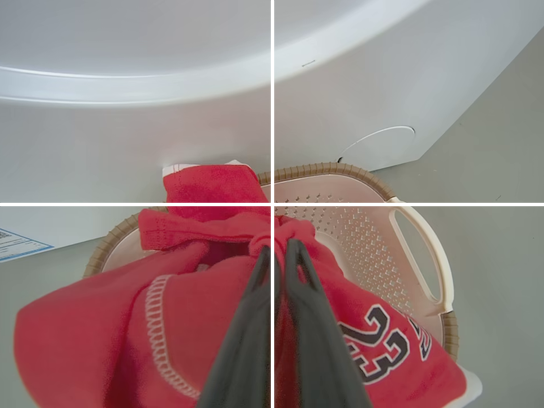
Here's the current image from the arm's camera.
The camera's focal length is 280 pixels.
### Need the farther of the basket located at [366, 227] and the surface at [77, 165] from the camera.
the basket located at [366, 227]

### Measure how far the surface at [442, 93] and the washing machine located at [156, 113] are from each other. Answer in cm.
~26 cm

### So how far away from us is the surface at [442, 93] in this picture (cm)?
~26 cm

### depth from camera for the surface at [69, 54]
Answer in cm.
~15 cm

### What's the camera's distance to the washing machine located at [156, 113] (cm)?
~19 cm

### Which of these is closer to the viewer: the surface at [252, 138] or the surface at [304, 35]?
the surface at [304, 35]

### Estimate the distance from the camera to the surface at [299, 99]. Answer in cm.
~21 cm

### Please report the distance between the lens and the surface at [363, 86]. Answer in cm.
~22 cm

